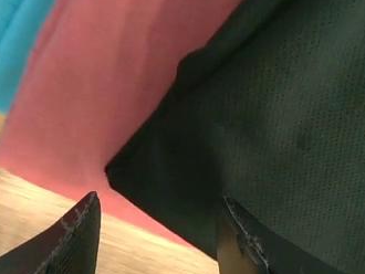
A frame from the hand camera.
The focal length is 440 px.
### Gripper pointing at the pinkish-red t-shirt @ <136, 24> with under 20 mm of offset from its axis? Reply YES or NO.
NO

### What is the depth gap between the gripper fingertips and the pinkish-red t-shirt @ <136, 24>, along the approach direction only, in millimeters? Roughly is fine. Leave out the unit.
50

